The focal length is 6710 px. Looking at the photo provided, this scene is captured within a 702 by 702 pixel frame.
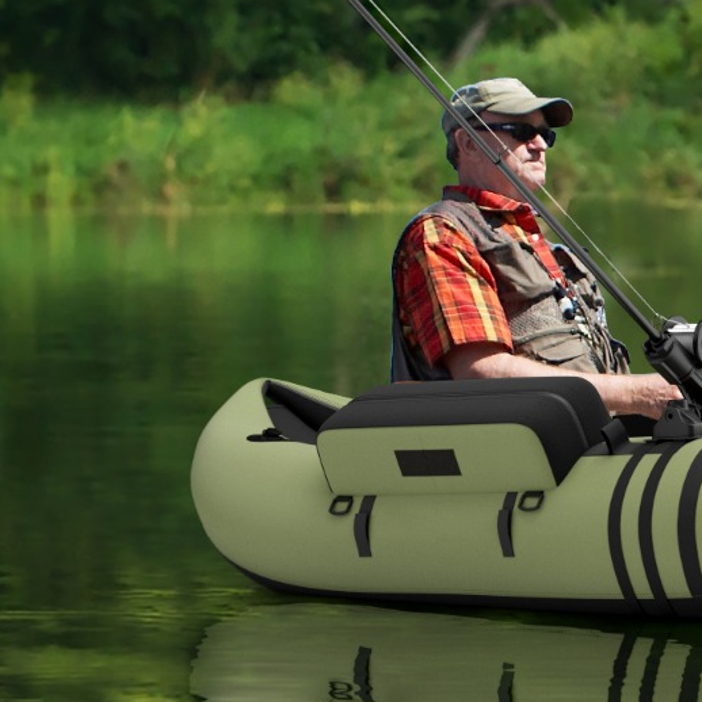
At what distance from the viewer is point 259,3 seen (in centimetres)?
6720

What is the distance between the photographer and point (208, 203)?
5986 cm

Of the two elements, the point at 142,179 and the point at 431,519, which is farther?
the point at 142,179

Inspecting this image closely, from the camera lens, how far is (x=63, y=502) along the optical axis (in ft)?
71.1

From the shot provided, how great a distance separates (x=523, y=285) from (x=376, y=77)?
4879 cm

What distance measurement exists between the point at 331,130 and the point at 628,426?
4231cm

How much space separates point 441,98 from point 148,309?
60.2 ft

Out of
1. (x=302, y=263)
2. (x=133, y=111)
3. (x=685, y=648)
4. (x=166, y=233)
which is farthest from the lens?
(x=133, y=111)

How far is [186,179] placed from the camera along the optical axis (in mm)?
60027

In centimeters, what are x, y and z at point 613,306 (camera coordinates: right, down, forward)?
(151, -25, 3873)

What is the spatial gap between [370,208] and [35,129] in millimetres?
3647

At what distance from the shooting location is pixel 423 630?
16592mm

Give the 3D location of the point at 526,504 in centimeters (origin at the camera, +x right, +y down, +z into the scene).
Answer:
(43, 37, 1629)

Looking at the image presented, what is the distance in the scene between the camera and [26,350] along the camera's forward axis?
104ft

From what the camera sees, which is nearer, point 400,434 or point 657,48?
point 400,434

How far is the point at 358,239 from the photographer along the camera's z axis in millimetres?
50350

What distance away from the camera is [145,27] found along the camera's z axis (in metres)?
66.3

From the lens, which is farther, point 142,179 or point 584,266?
point 142,179

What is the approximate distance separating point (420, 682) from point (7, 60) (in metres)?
52.5

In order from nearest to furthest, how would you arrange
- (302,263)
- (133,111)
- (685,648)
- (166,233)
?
1. (685,648)
2. (302,263)
3. (166,233)
4. (133,111)

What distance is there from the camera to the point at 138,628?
16886 mm

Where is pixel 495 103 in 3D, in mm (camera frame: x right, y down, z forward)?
(378, -647, 17553)

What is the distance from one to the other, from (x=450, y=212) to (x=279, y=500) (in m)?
0.87
